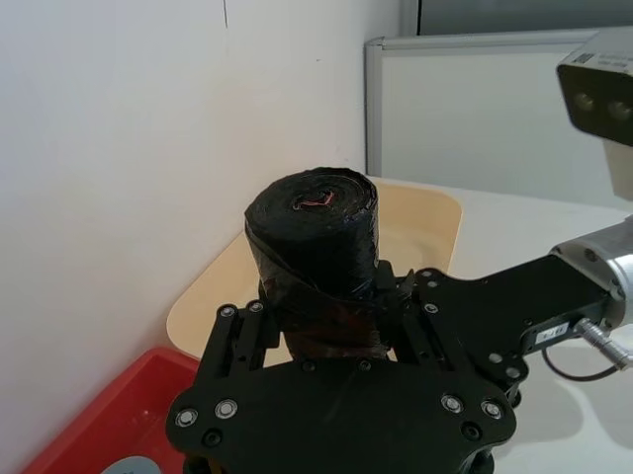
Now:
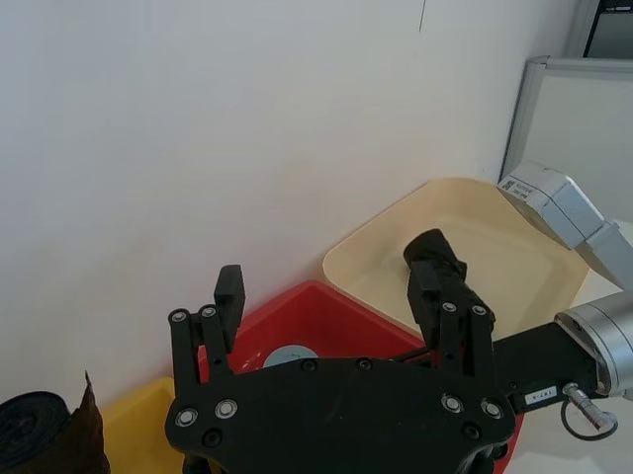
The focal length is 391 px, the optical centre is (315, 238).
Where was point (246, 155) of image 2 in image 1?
out of view
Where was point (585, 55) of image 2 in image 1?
[418, 33]
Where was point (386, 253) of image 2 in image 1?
[253, 278]
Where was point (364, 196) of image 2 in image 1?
[207, 226]
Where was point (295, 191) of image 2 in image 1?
[98, 251]
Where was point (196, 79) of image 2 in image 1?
out of view
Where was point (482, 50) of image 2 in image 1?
[312, 40]
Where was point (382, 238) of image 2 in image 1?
[244, 264]
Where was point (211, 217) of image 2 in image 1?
out of view
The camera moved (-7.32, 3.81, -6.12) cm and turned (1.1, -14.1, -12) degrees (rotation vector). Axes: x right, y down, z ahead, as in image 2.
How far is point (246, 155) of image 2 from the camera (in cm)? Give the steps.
In image 1: out of view, so can't triangulate
Depth by eye ≈ 34.2 cm
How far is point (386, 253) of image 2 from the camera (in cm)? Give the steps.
In image 1: (253, 278)
Lens distortion: small
Corrected for the turn = (253, 278) rotated by (-1.1, 14.1, 12) degrees = (341, 281)
Parallax in x = 341 - 386 = -45 px
Pixels from centre = 341 - 315 = 26 px
Depth = (focal length × move right - pixels from centre × move ahead) / parallax = (391 × (-7.32) - 26 × (-6.12)) / (-45) = (-2862.12 - (-159.12)) / (-45) = -2703 / (-45) = 60.1 cm
